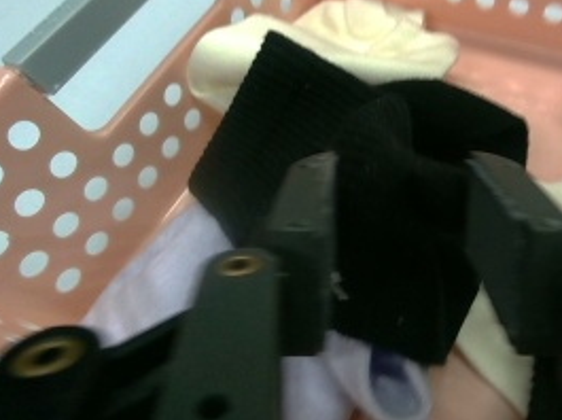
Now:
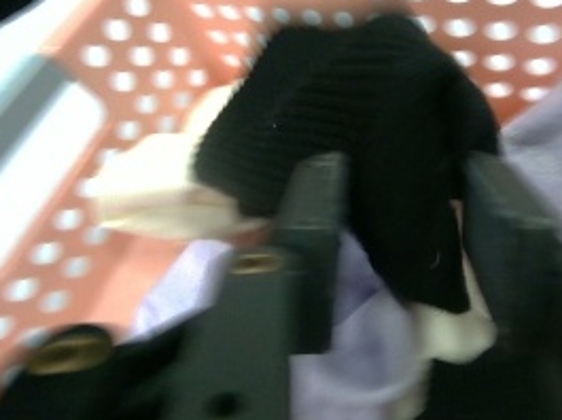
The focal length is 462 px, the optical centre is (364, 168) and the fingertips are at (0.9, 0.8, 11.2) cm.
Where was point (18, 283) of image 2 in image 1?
[120, 147]
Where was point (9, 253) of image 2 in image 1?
[118, 115]
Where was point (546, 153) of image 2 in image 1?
out of view
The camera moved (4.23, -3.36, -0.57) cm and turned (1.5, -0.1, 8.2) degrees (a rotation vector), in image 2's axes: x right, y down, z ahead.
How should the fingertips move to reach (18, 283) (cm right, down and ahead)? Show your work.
Same point in image 1: (120, 147)
Lens distortion: small
Without the rotation = (120, 147) rotated by (-1.5, 0.1, -8.2) degrees = (121, 194)
Disparity in x = 121 - 18 = 103 px
Pixels from centre = 121 - 364 = -243 px
Depth = (focal length * move right - pixels from centre * move ahead) / disparity = (462 * 4.23 - (-243) * (-0.57)) / 103 = (1954.26 - 138.51) / 103 = 1815.75 / 103 = 17.6 cm
Right of the camera: about -13.4 cm
Down from the camera: about 4.4 cm
Offset = (right, down, depth) - fingertips = (-13.4, 4.4, 17.6) - (0.9, 0.8, 11.2) = (-14.3, 3.6, 6.4) cm
Between the fingers? no
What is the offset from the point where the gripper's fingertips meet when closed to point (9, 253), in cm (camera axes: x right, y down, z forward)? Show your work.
Same point in image 1: (118, 115)
Lens distortion: small
Without the rotation = (118, 115) rotated by (-1.5, 0.1, -8.2) degrees = (115, 163)
Disparity in x = 115 - 9 = 106 px
Pixels from centre = 115 - 364 = -249 px
Depth = (focal length * move right - pixels from centre * move ahead) / disparity = (462 * 4.23 - (-249) * (-0.57)) / 106 = (1954.26 - 141.93) / 106 = 1812.33 / 106 = 17.1 cm
Right of the camera: about -13.3 cm
Down from the camera: about 3.2 cm
Offset = (right, down, depth) - fingertips = (-13.3, 3.2, 17.1) - (0.9, 0.8, 11.2) = (-14.2, 2.4, 5.9) cm
Between the fingers? no
